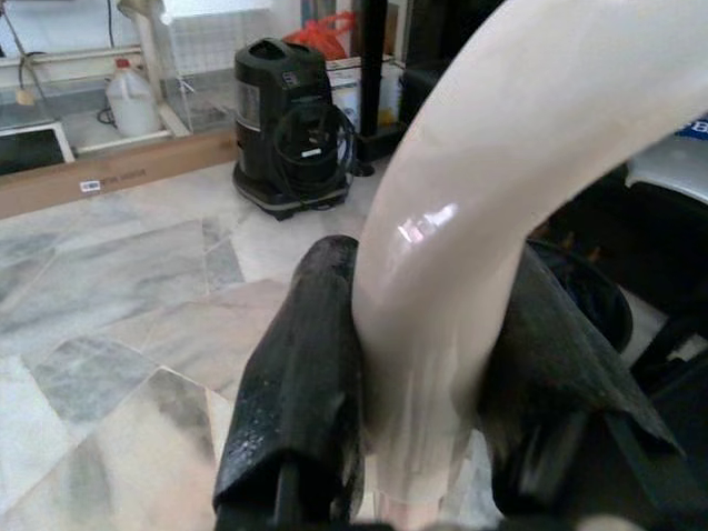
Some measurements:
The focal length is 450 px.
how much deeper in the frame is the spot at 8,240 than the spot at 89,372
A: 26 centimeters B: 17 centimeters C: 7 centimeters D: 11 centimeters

A

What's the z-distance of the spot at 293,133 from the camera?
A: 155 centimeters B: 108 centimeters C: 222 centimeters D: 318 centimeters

B

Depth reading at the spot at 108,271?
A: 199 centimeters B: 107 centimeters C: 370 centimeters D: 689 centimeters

B

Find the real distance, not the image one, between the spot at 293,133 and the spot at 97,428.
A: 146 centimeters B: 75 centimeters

B

